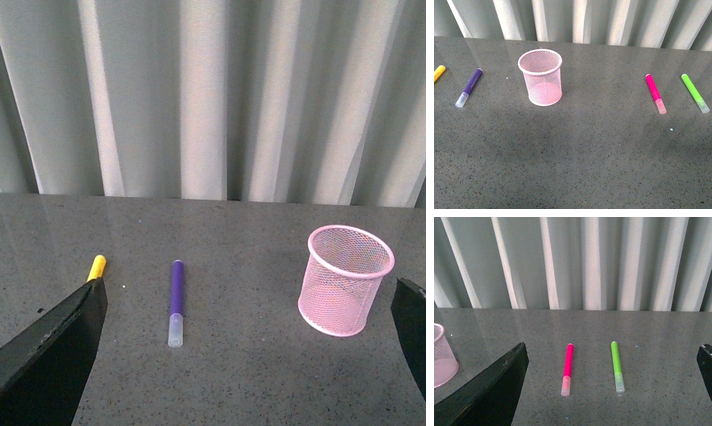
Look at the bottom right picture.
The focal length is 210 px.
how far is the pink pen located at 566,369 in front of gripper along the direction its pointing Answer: about 0.231m
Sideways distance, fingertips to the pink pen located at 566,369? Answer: left by 0.061m
